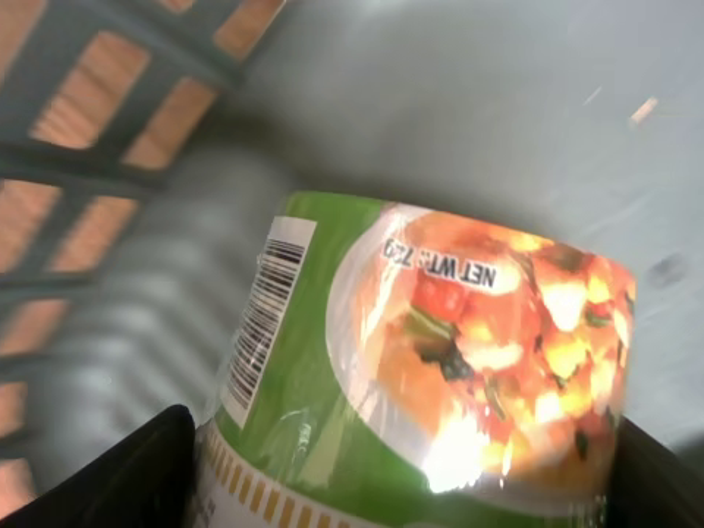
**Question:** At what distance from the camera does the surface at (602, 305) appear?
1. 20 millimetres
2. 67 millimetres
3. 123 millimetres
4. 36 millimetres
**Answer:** 2

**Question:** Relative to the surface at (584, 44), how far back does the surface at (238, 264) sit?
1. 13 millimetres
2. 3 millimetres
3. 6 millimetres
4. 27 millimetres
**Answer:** 4

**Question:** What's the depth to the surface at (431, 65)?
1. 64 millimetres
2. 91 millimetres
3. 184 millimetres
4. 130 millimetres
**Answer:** 4

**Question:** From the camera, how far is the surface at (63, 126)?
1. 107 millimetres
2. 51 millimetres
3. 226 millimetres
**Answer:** 1

